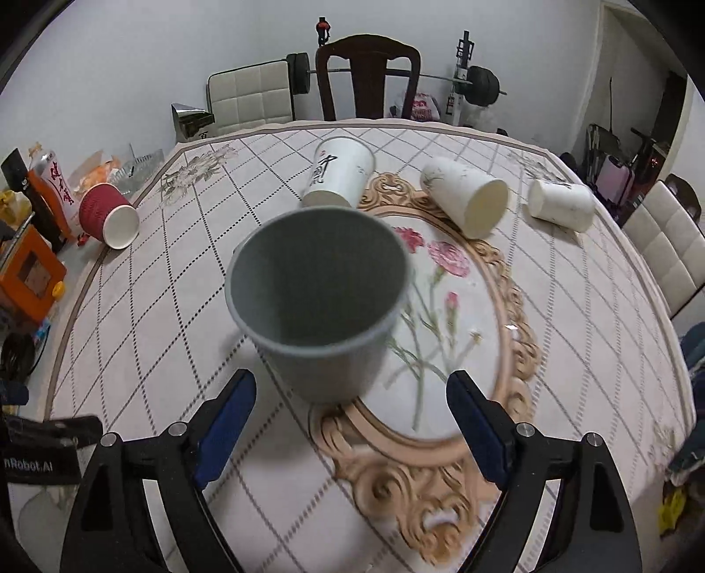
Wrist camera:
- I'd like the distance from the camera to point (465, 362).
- 0.191 meters
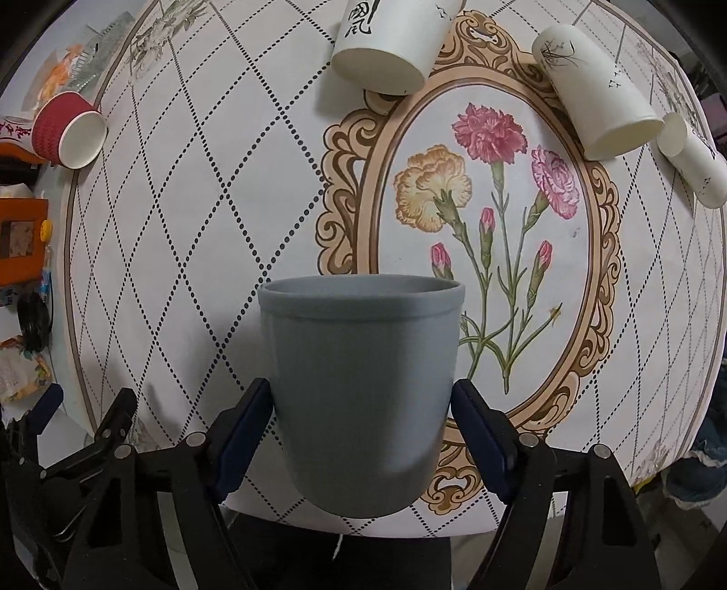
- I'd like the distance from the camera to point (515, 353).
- 0.154 meters
